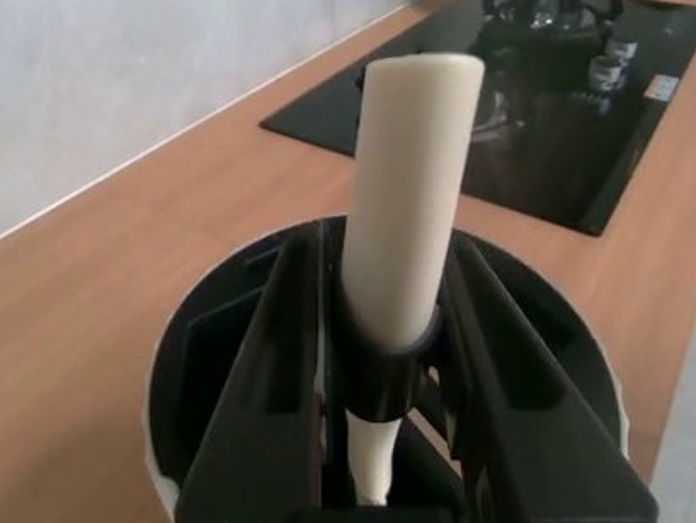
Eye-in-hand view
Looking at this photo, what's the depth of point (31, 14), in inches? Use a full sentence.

From the viewpoint of this photo, point (31, 14) is 21 inches away.

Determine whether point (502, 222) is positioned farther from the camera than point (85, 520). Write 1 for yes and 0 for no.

1

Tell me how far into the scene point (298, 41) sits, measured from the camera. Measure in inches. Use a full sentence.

Measured from the camera, point (298, 41) is 33 inches away.

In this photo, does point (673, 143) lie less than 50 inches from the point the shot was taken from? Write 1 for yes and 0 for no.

1

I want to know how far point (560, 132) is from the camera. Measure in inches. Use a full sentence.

The distance between the camera and point (560, 132) comes out to 26 inches.

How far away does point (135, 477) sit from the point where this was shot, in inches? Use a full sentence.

In this image, the depth of point (135, 477) is roughly 14 inches.

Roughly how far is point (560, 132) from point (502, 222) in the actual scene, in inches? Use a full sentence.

A string stretched from point (560, 132) to point (502, 222) would measure 8 inches.

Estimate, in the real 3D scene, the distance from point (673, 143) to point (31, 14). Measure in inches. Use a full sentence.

A straight line from point (673, 143) to point (31, 14) would be 27 inches long.

